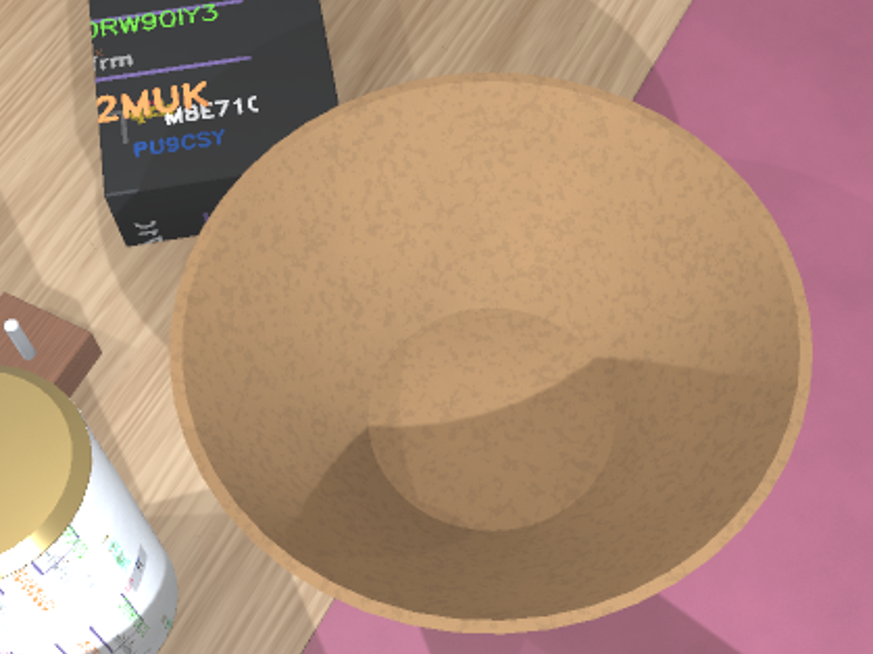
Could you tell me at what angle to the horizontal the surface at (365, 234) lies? About 51 degrees.
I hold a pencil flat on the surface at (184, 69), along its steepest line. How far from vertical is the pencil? About 90 degrees.
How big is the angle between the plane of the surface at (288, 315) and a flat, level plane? About 51 degrees.
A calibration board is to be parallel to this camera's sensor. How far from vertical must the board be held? About 60 degrees.
